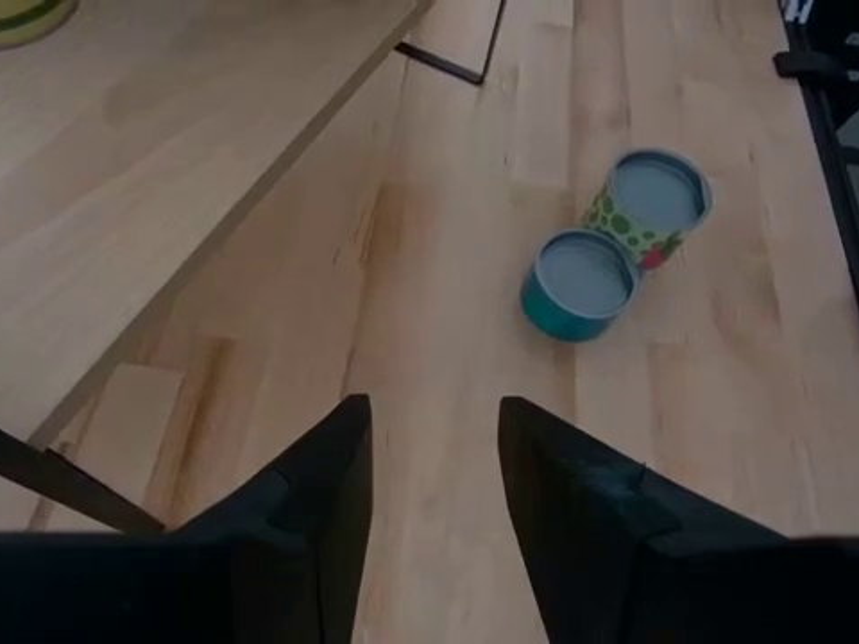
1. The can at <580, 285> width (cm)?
Measured across, the can at <580, 285> comes to 7.4 cm.
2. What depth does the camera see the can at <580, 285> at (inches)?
The z-distance from the camera to the can at <580, 285> is 13.8 in.
